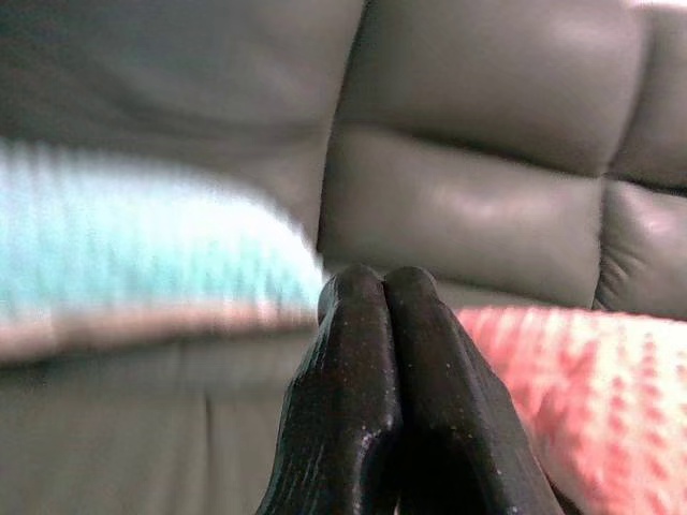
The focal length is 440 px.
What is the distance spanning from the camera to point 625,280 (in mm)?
825

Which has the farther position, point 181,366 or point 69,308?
point 181,366

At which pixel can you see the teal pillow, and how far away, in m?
[129,248], 0.312 m

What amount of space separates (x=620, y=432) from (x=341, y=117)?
0.63 m

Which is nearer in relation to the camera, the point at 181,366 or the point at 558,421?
the point at 558,421

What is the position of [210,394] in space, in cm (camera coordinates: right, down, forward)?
(-9.9, 10.6, 32.4)

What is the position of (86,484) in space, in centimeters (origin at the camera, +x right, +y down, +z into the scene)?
(-13.3, 12.1, 22.3)

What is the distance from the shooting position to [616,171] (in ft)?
2.79

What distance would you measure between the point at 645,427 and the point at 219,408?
11.45 inches

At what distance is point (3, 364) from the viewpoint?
0.29 metres

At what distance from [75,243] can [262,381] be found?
7.16 inches

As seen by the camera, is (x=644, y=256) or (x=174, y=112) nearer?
(x=174, y=112)

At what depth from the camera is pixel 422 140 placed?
0.79 meters

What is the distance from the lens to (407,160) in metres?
0.77

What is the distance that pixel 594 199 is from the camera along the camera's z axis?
836mm

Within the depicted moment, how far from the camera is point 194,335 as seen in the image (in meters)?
0.38

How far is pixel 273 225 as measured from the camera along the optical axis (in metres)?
0.41

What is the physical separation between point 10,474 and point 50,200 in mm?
177
